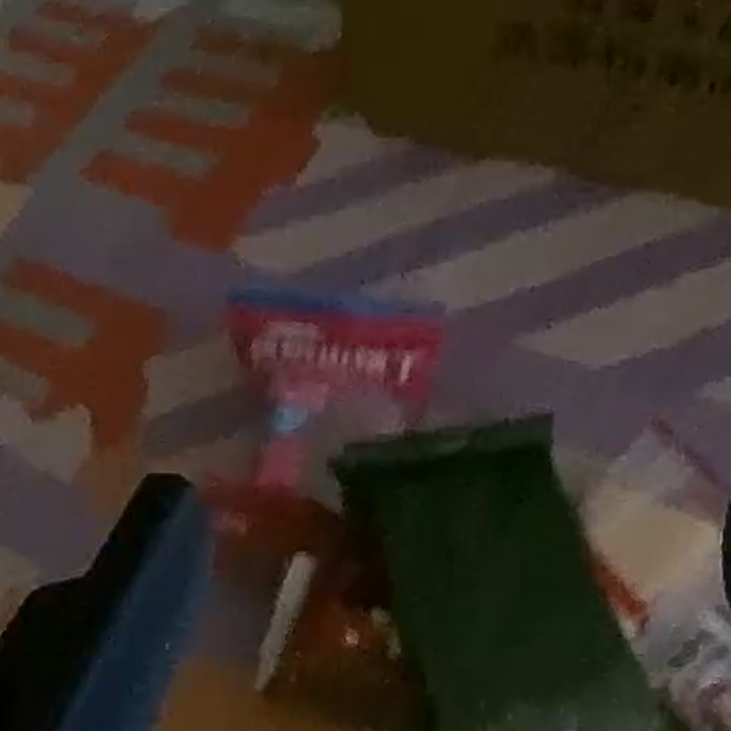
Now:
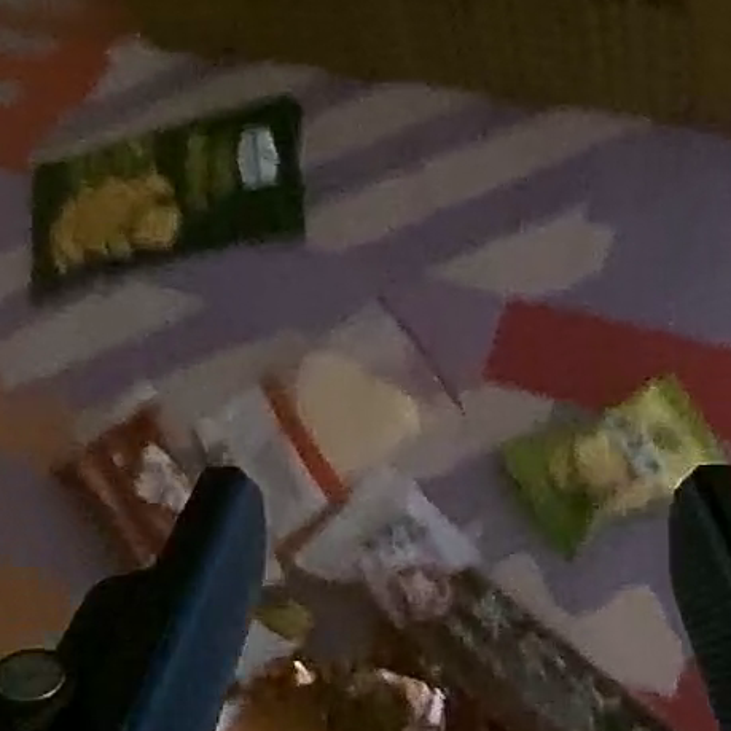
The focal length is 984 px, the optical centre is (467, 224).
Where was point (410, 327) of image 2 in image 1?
[691, 449]
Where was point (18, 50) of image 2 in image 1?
[204, 116]
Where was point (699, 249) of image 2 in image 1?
out of view
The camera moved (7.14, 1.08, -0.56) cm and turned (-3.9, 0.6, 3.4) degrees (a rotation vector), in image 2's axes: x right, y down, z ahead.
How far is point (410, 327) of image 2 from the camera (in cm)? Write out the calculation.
Match in image 1: (691, 449)
Lens distortion: too large to triangulate
Depth ≈ 25.4 cm
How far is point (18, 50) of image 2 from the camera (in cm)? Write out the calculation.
Match in image 1: (204, 116)
Lens distortion: too large to triangulate
Depth ≈ 34.5 cm
